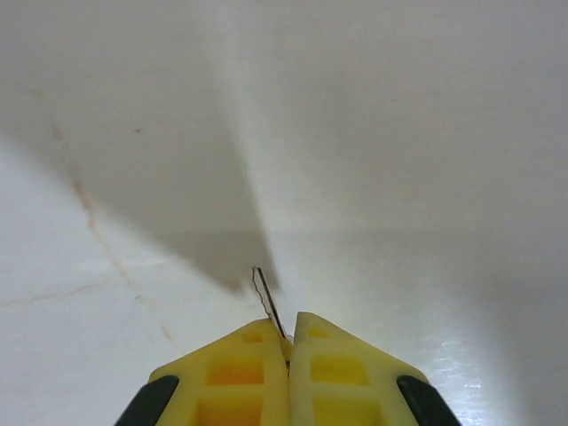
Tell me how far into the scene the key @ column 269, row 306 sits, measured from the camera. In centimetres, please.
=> 9.9 centimetres
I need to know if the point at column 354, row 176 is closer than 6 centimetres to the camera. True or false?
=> false
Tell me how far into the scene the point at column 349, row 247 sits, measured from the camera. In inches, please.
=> 3.7 inches
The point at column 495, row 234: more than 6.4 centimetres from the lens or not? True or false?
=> true
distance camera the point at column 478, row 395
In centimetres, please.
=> 10.6 centimetres
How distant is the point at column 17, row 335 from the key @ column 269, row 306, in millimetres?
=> 77 millimetres
